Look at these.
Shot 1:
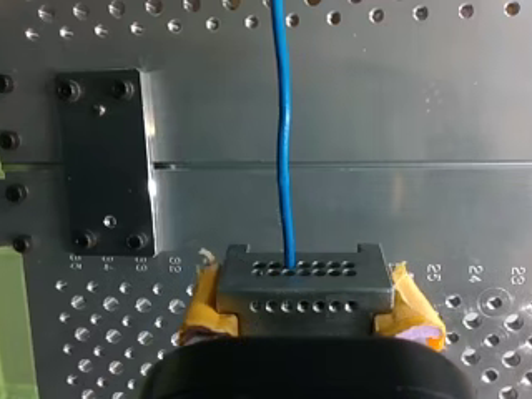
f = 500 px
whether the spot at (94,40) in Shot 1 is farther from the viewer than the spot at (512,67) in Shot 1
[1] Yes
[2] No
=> 1
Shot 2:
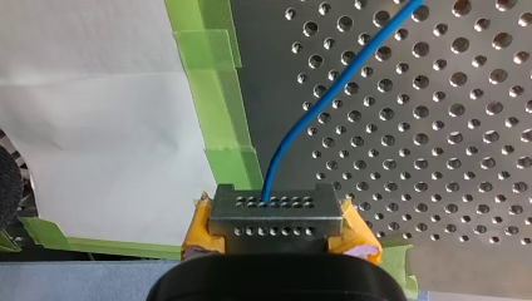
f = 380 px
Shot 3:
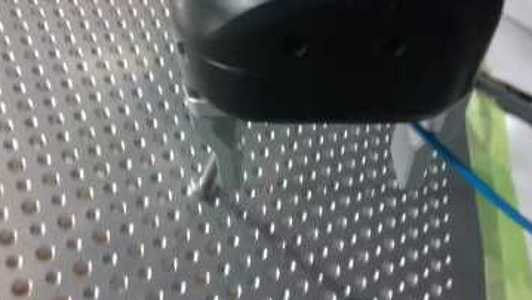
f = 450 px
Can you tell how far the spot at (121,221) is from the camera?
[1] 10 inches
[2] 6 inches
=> 1
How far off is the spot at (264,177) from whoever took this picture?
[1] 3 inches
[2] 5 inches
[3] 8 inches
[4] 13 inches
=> 4
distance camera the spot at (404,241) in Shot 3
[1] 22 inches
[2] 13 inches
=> 2
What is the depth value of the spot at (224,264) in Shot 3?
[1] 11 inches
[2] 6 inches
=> 1
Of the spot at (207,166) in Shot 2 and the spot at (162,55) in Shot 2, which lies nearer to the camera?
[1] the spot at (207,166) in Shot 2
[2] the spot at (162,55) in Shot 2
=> 2
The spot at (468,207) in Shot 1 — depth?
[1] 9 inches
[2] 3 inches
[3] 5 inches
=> 1
